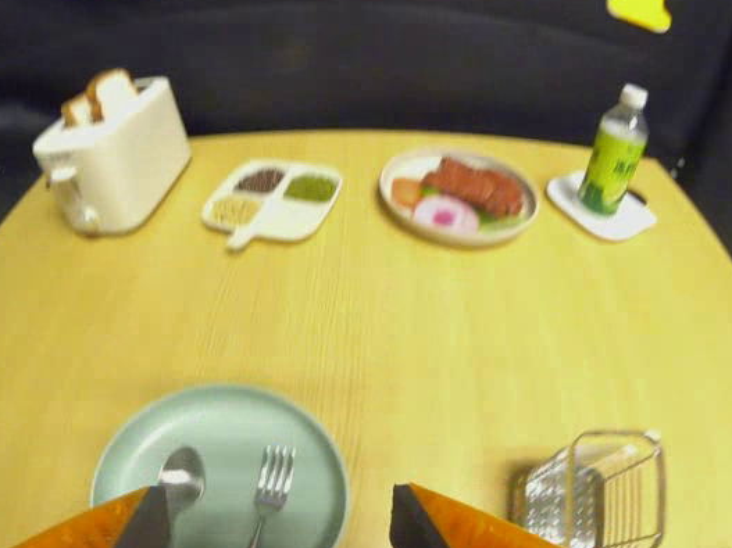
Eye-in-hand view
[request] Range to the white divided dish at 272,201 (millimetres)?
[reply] 566 mm
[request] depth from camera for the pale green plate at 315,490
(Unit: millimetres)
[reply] 295 mm
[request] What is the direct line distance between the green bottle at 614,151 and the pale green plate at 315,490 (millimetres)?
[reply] 526 mm
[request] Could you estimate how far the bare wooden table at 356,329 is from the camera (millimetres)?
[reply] 427 mm
